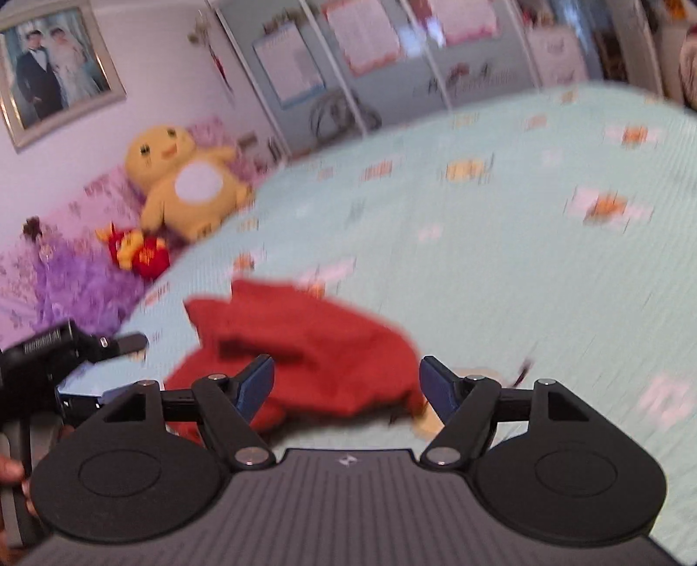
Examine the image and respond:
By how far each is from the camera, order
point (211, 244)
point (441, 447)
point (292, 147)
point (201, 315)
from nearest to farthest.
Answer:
point (441, 447)
point (201, 315)
point (211, 244)
point (292, 147)

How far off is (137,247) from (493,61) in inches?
91.11

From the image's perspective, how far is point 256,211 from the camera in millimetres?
1190

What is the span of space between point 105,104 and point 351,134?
1768 millimetres

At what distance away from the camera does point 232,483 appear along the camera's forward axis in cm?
4.8

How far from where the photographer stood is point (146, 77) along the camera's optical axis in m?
1.365

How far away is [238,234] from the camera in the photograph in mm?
1048

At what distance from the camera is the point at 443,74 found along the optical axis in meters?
1.838

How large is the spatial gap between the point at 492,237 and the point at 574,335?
22.5 centimetres

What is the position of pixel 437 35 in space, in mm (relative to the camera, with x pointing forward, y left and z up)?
(1659, -584, 1672)

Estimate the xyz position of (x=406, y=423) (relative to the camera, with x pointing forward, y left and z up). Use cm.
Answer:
(28.0, -5.2, -12.9)

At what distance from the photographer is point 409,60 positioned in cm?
183.7

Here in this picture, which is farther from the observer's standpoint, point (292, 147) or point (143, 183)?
point (292, 147)

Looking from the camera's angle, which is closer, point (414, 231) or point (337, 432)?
point (337, 432)

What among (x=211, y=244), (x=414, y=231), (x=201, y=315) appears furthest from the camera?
(x=211, y=244)

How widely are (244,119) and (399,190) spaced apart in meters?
1.951

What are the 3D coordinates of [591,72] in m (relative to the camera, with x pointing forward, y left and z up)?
(1.392, -1.654, 1.454)

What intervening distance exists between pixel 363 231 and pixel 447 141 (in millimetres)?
515

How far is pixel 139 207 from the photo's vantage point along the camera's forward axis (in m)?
1.213

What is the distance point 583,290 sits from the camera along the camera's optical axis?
297 millimetres

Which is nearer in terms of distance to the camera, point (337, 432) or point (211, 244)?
point (337, 432)

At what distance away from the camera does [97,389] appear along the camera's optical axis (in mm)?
596

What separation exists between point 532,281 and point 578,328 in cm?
9.5
